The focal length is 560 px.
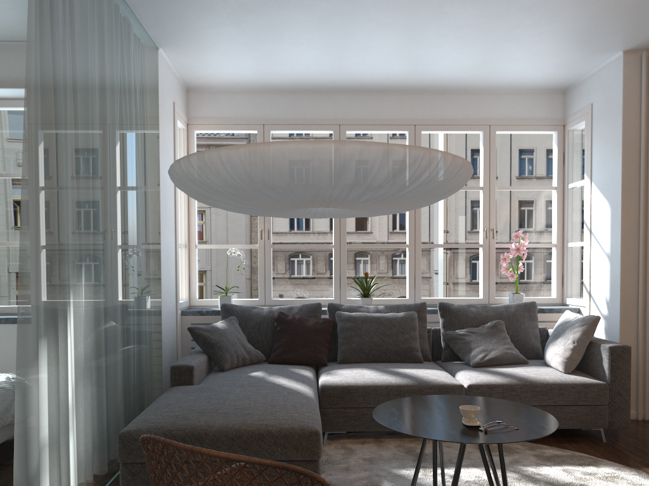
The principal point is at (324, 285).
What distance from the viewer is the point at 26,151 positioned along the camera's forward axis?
218 cm

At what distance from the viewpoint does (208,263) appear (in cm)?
6227

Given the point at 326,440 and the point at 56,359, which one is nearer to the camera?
the point at 56,359

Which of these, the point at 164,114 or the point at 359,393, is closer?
the point at 359,393

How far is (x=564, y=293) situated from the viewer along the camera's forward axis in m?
5.18

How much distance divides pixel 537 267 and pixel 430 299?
49703 mm

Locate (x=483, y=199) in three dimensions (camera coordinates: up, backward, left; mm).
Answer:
(788, -5161, -1462)

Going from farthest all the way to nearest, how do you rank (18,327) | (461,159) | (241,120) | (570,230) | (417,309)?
1. (570,230)
2. (241,120)
3. (417,309)
4. (461,159)
5. (18,327)

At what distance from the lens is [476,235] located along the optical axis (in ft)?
176

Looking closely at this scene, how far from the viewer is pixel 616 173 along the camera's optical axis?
14.1ft

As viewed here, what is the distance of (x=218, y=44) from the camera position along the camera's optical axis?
13.3 feet

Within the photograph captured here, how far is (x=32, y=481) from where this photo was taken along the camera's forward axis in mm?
2214

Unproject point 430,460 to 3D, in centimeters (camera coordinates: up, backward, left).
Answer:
(-106, -337, -64)

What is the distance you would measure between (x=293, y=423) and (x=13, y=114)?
1.77 meters

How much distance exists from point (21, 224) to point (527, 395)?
308 centimetres

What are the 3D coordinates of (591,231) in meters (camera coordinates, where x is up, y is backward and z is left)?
(0.45, -4.70, -2.23)

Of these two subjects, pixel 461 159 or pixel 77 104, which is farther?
pixel 77 104

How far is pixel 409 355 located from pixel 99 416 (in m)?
2.28

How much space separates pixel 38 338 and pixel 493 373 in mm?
2858

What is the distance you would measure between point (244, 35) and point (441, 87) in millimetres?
1968

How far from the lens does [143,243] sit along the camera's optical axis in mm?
3719

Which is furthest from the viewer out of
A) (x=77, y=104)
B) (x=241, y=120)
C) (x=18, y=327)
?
(x=241, y=120)

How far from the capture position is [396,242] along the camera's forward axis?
192 feet
